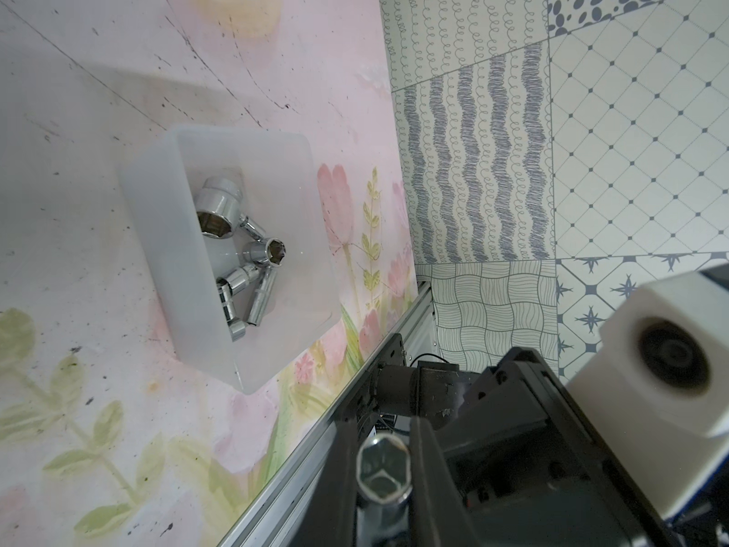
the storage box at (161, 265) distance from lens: 20.1 centimetres
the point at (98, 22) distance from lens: 18.8 centimetres
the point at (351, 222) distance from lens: 42.6 centimetres
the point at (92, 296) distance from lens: 18.5 centimetres
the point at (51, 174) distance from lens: 17.0 centimetres
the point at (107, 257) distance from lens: 19.1 centimetres
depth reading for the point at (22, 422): 16.1 centimetres
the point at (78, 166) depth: 17.9 centimetres
